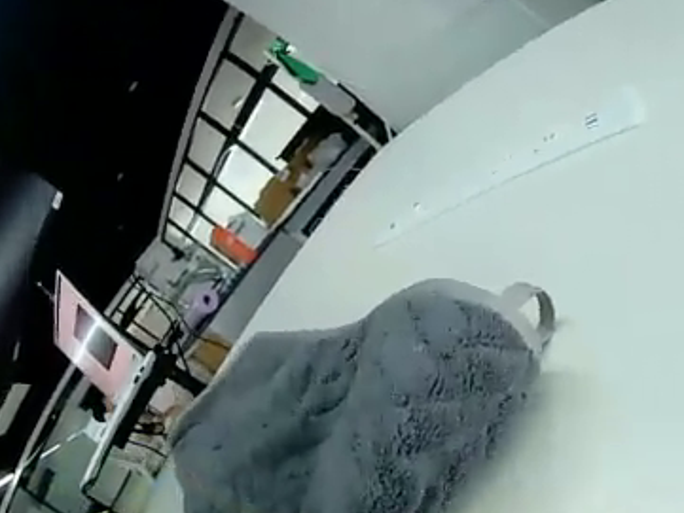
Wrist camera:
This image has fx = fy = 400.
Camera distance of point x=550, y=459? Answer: Point x=550, y=459 sits about 0.10 m away.
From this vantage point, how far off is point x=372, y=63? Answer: Point x=372, y=63 sits about 2.35 m away.
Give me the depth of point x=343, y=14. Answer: It's about 2.18 m away.
